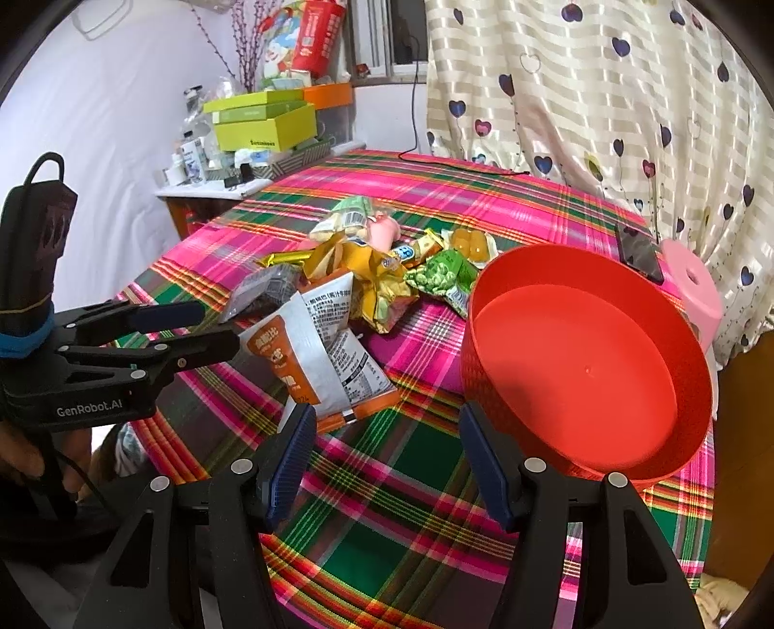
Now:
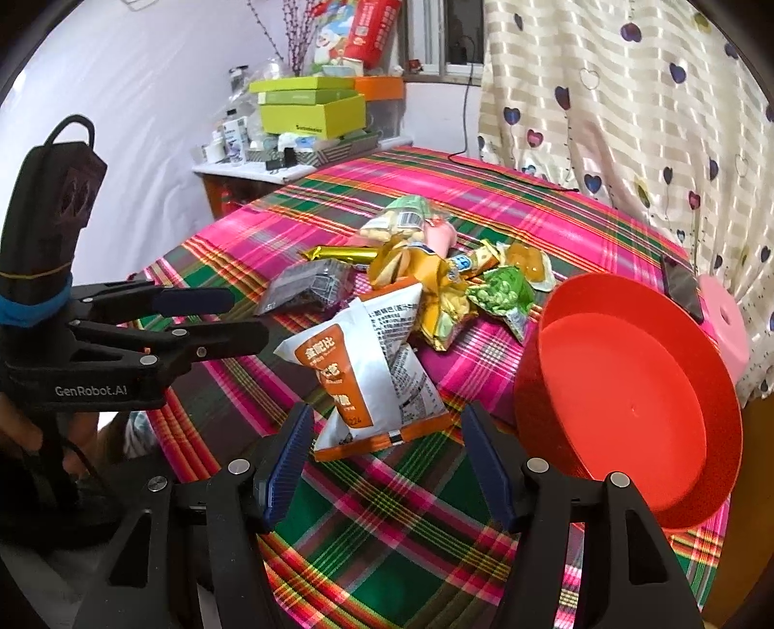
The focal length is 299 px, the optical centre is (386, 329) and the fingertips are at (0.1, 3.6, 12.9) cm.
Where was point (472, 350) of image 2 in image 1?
[418, 331]
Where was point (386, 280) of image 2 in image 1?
[321, 273]
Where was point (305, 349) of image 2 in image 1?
[254, 340]
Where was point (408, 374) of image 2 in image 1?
[347, 354]
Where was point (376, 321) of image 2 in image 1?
[311, 308]
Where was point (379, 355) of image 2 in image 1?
[315, 337]
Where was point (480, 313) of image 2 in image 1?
[421, 295]
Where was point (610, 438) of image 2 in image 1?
[567, 403]
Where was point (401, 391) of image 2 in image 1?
[341, 368]
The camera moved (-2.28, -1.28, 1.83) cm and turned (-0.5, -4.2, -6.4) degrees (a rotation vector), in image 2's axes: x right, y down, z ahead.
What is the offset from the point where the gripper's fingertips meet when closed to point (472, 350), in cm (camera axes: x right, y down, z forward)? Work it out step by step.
Match in image 1: (418, 331)
Lens distortion: too large to triangulate
Estimated depth: about 22.4 cm
Right of the camera: about 6.7 cm
Down from the camera: about 1.6 cm
From the fingertips = (right, down, depth) - fingertips = (6.7, 1.6, 22.4) - (0.1, 3.6, 12.9) = (6.6, -2.0, 9.5) cm
Is that point where the fingertips would close? no
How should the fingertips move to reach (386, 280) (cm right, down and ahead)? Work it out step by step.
Match in image 1: (321, 273)
Lens distortion: small
Without the rotation = (321, 273) rotated by (0.5, 4.2, 6.4) degrees = (350, 265)
Parallax in x = 350 - 386 = -36 px
Pixels from centre = 350 - 386 = -36 px
Depth = (focal length * move right - pixels from centre * move ahead) / parallax = (299 * (-2.28) - (-36) * 1.83) / (-36) = (-681.72 - (-65.88)) / (-36) = -615.84 / (-36) = 17.1 cm
Right of the camera = (x - centre x) * depth / focal length = (386 - 386) * 17.1 / 299 = 0.0 cm
Down from the camera = (y - centre y) * depth / focal length = (280 - 329) * 17.1 / 299 = -2.8 cm
From the fingertips = (right, down, depth) - fingertips = (0.0, -2.8, 17.1) - (0.1, 3.6, 12.9) = (-0.1, -6.4, 4.2) cm
Is that point where the fingertips would close? no
